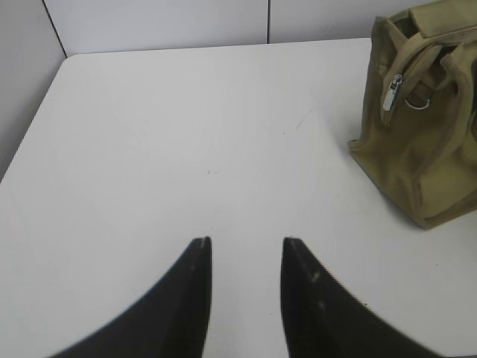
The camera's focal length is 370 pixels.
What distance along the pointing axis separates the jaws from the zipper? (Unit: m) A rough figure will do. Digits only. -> 0.25
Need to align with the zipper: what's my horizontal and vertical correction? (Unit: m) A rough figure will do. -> 0.16 right, 0.04 up
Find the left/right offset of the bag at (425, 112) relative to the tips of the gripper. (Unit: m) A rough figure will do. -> 0.18 right
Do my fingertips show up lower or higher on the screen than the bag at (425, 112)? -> lower
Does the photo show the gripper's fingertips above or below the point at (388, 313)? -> above
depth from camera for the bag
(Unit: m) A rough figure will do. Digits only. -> 0.37
